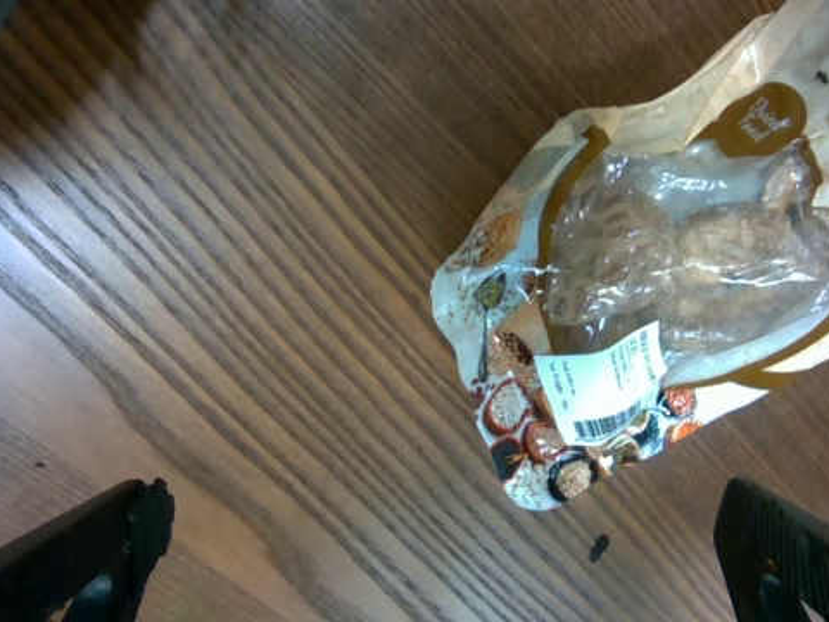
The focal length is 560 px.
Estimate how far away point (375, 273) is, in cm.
18.4
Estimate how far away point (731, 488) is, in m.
0.09
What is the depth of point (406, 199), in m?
0.18
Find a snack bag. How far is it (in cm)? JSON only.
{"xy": [731, 223], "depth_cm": 15.4}
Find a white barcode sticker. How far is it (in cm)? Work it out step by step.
Location: (603, 382)
Edge pixels: (551, 404), (665, 371)
Span in pixels = √((665 − 551)² + (404 − 371)²) = 119 px
Real span ≈ 3.8 cm
Distance = focal length × real span / span in pixels = 560 × 3.8 / 119 = 17.9 cm
